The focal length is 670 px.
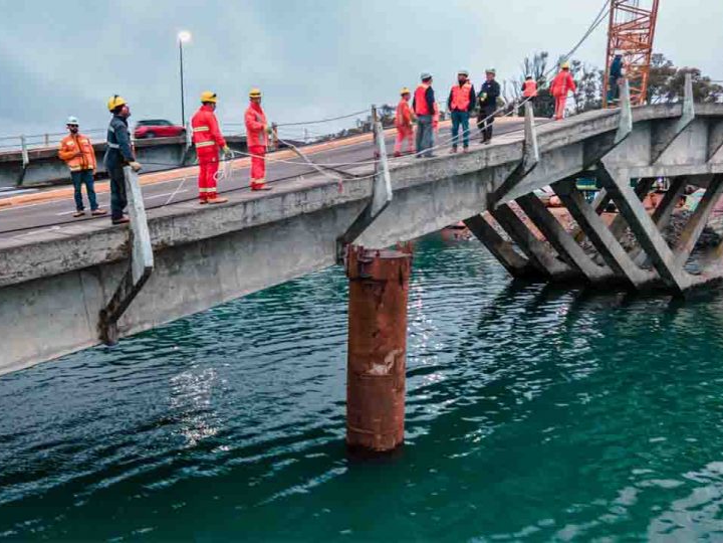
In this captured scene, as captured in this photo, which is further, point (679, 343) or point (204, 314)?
point (204, 314)

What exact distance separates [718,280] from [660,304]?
4605 millimetres

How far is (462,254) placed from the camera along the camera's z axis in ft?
126

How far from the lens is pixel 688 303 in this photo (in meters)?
23.6

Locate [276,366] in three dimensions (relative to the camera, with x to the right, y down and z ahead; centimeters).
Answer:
(-213, 238, 1677)

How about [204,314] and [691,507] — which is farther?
[204,314]

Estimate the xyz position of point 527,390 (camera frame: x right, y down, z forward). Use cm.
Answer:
(374, 268, 1507)

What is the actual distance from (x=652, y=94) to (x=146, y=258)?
78930 millimetres

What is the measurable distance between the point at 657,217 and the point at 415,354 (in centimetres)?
1478

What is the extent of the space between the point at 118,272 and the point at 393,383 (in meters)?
4.55

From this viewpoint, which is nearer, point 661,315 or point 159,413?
point 159,413

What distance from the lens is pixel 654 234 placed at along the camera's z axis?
72.4 ft

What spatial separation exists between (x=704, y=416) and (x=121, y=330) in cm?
1125

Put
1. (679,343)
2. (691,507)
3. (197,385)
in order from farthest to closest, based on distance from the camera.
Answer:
(679,343) → (197,385) → (691,507)

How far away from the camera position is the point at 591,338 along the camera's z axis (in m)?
19.5

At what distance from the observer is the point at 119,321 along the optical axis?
9.44m

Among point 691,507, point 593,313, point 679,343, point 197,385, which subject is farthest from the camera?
point 593,313

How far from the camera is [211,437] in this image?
1237 centimetres

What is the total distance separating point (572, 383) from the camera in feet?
50.9

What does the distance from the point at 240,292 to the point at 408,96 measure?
9.47 metres

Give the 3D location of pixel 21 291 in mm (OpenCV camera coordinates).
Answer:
(-4275, 246, 8414)

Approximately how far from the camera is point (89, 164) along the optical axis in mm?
12476

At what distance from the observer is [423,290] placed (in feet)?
89.7
